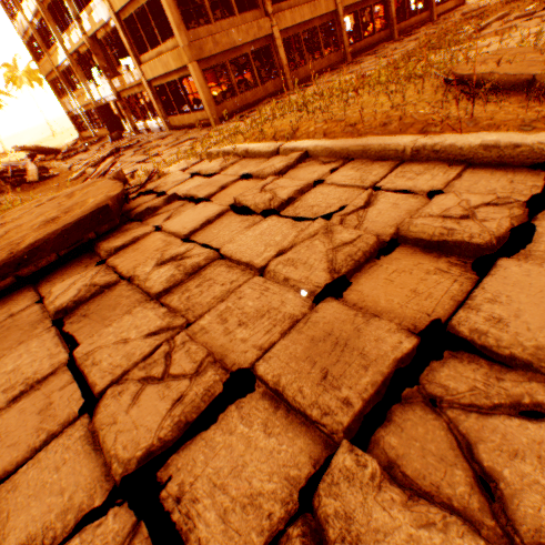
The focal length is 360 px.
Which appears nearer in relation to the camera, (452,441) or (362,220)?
(452,441)

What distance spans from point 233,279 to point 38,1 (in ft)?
98.3

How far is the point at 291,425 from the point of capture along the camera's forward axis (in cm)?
195

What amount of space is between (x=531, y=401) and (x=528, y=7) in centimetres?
2055

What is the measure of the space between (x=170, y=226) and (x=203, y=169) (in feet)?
8.01

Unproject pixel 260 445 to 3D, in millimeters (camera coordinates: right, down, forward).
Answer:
(-62, 928, 1914)

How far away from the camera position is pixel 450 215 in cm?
282

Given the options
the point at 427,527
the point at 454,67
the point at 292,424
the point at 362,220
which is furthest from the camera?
the point at 454,67

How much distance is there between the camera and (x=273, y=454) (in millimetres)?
1846

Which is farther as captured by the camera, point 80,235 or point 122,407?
point 80,235

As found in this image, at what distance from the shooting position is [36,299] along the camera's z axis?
4497 mm

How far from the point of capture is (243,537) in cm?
158

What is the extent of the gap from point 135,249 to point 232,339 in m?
2.73

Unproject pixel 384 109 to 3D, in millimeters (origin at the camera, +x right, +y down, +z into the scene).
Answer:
(1928, -2792, 5982)

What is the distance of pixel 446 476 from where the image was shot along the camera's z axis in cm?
149

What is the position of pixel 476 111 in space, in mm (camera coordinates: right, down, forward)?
(2961, -2328, 4998)

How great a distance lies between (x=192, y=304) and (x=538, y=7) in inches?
775

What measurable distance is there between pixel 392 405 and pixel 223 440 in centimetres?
95

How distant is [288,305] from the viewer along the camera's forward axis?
275 cm

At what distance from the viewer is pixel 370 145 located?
15.3 ft

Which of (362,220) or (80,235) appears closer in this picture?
(362,220)

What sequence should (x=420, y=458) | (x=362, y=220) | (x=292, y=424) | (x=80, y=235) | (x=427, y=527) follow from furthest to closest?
(x=80, y=235) → (x=362, y=220) → (x=292, y=424) → (x=420, y=458) → (x=427, y=527)

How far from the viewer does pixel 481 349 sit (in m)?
1.91
